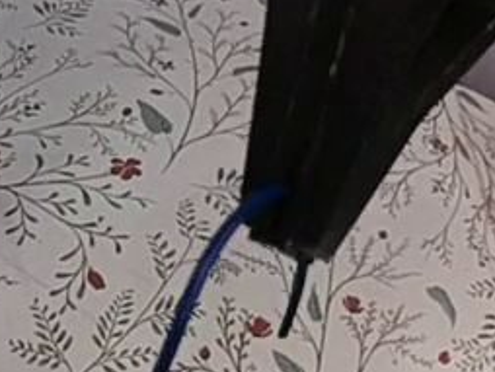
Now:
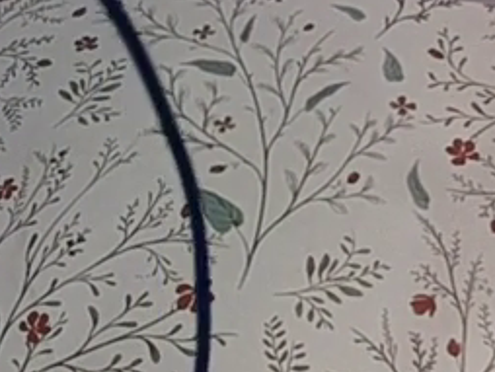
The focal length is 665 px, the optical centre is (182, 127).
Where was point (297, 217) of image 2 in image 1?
[215, 139]
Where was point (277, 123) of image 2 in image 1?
[208, 77]
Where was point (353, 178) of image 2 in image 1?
hidden
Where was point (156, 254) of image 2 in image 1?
[98, 133]
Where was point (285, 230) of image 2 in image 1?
[204, 145]
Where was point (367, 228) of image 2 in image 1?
hidden
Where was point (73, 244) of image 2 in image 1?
[29, 109]
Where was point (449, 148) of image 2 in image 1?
hidden
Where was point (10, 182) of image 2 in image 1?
out of view
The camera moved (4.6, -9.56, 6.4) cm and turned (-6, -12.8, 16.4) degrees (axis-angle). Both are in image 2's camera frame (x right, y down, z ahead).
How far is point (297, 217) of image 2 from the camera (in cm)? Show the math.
In image 1: (215, 139)
Lens distortion: small
With the camera's turn undone = (215, 139) rotated by (6, 12.8, -16.4) degrees = (359, 37)
Shift in y = 37 − 217 = -180 px
Pixels from centre = 37 − 127 = -90 px
Depth = (focal length × move down − pixels from centre × move ahead) ÷ shift = (665 × (-9.56) − (-90) × 6.4) ÷ (-180) = (-6357.4 − (-576)) ÷ (-180) = -5781.4 ÷ (-180) = 32.1 cm
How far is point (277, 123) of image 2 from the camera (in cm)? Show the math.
In image 1: (208, 77)
Lens distortion: small
With the camera's turn undone = (208, 77) rotated by (6, 12.8, -16.4) degrees = (334, -23)
Shift in y = -23 − 123 = -146 px
Pixels from centre = -23 − 127 = -150 px
Depth = (focal length × move down − pixels from centre × move ahead) ÷ shift = (665 × (-9.56) − (-150) × 6.4) ÷ (-146) = (-6357.4 − (-960)) ÷ (-146) = -5397.4 ÷ (-146) = 37.0 cm
